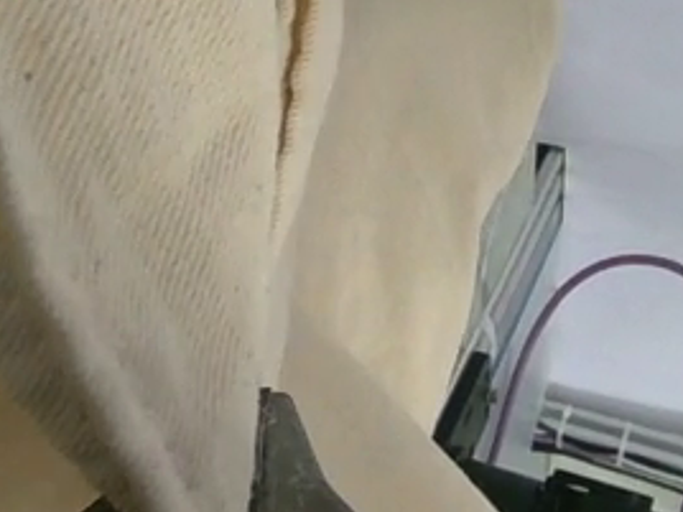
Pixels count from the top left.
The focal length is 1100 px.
Tell me the distance between the camera and point (679,449). Give it in meters. No need to be exact. Just the number.
0.94
Find the real distance, not the image one, between point (44,44) and point (625,268). Give it in meters. No need to be exact. Just the number.
0.82
Estimate the distance from the camera to point (625,268). Give it in meters. No need to be exact. Just the number.
0.87
